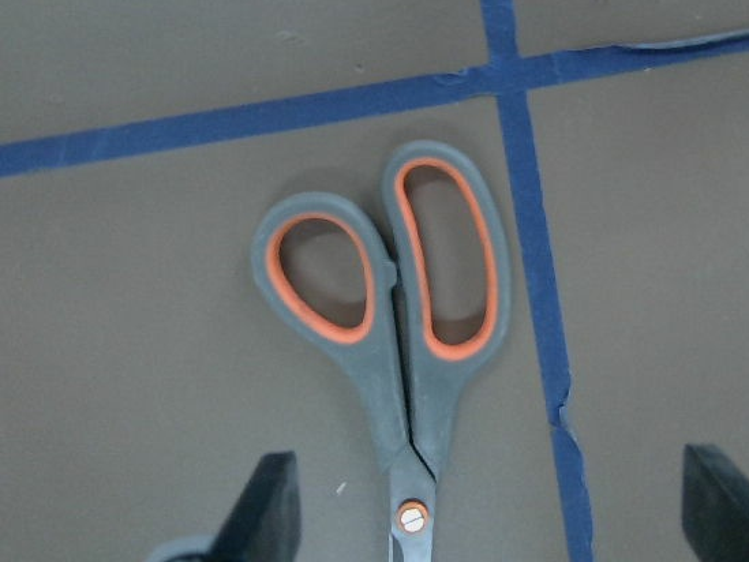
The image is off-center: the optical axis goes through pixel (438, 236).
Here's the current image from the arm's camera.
**State the position of the handle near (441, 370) relative to the fingertips of the gripper as x, y, z values in cm, with the camera axes being x right, y down, z forward.**
(-1.1, -1.4, 4.7)

**I'm trying to figure out where the scissors is compared to the tips of the gripper fingers. Can you give me x, y, z in cm? The axes follow the camera: x right, y down, z forward.**
(-2.1, -0.9, 4.8)

